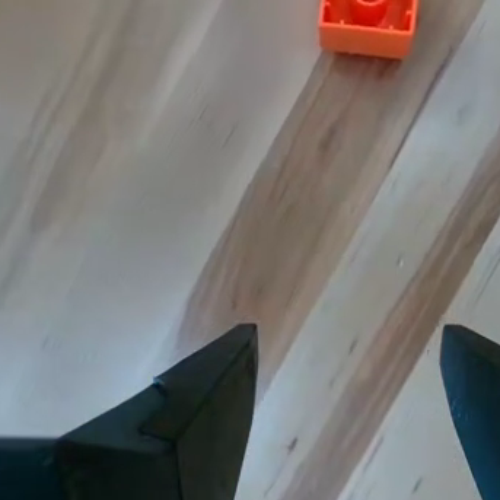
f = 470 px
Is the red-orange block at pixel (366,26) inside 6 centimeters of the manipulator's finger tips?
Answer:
No
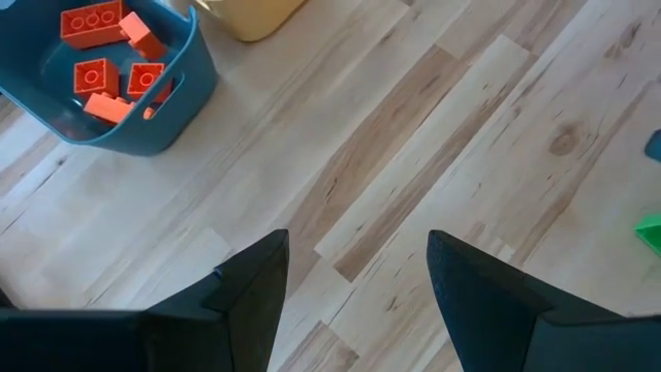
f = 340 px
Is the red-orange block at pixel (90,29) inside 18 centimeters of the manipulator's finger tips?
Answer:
No
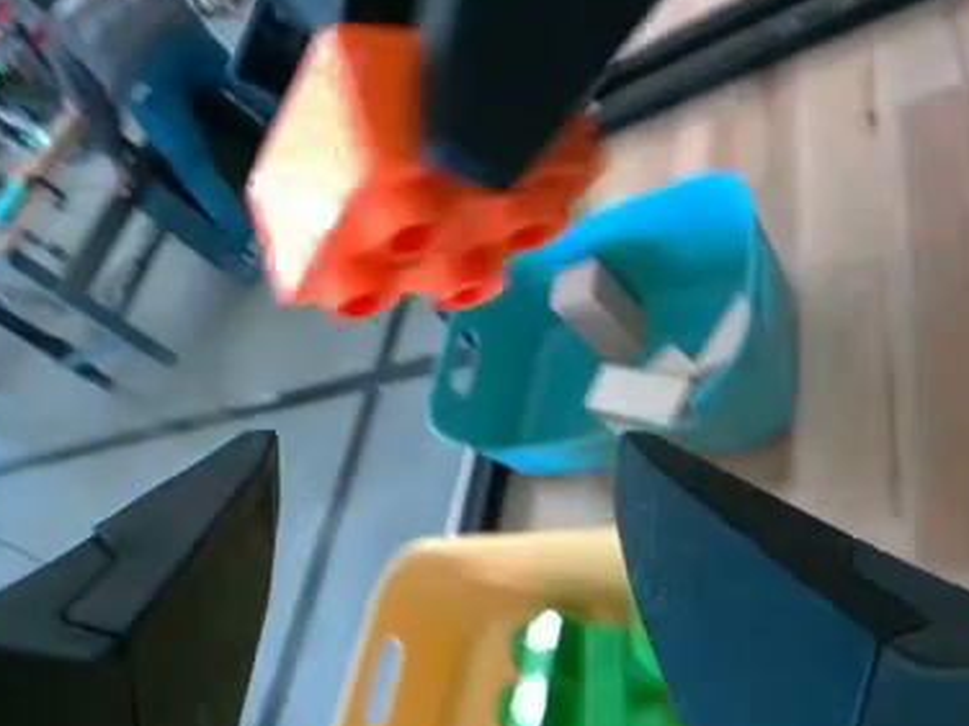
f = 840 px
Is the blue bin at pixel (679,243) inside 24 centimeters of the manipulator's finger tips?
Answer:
No
